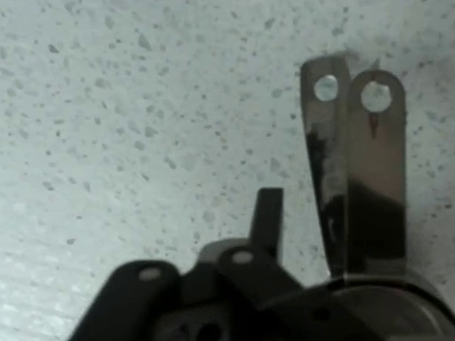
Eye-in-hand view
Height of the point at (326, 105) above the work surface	0 centimeters.
